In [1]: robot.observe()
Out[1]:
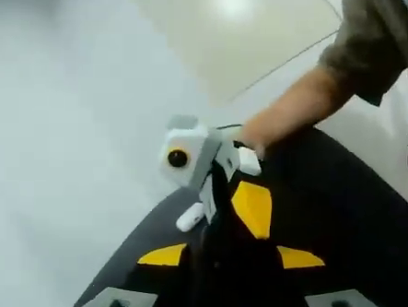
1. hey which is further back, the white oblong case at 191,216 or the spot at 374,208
white oblong case at 191,216
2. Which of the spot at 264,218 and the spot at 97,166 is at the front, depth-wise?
spot at 264,218
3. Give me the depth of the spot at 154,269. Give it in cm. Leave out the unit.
8.0
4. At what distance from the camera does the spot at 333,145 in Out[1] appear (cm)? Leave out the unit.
19.8
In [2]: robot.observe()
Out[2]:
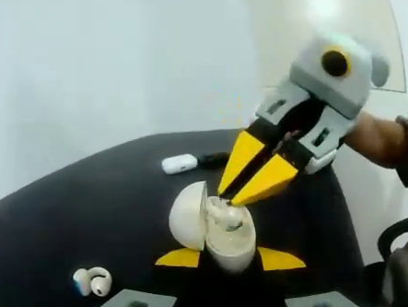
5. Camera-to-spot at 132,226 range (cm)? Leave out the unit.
17.9
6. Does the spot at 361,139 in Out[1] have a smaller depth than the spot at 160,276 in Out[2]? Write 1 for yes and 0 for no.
0
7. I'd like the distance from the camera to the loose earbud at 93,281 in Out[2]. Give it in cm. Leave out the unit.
9.2
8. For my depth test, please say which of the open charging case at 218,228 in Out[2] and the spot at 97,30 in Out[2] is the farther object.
spot at 97,30 in Out[2]
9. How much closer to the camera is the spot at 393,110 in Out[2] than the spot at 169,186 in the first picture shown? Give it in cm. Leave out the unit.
38.7
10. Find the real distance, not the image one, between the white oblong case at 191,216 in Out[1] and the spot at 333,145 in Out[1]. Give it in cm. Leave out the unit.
23.2
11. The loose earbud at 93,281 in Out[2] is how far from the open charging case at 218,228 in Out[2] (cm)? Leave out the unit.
9.3
